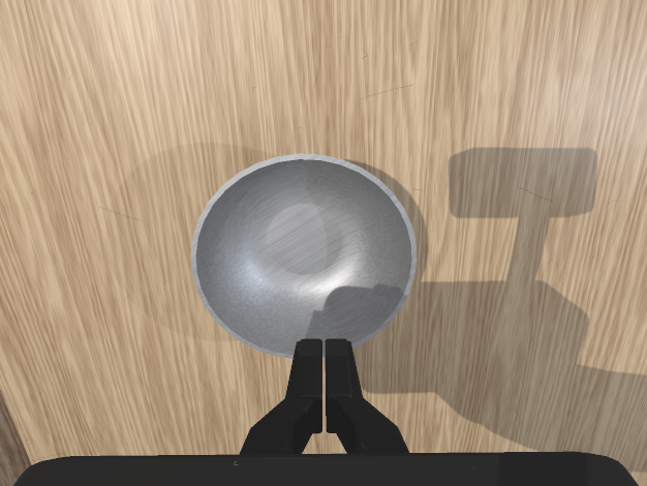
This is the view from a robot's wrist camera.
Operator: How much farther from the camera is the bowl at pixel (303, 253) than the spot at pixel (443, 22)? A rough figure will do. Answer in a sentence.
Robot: The bowl at pixel (303, 253) sits 5 cm further back.
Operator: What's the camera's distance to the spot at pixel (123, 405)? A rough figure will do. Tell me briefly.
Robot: Maybe 33 cm.
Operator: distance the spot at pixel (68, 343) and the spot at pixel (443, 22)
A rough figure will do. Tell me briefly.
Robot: Roughly 34 cm in a straight line.
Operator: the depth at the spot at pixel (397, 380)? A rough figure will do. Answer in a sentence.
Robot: That's 33 cm.
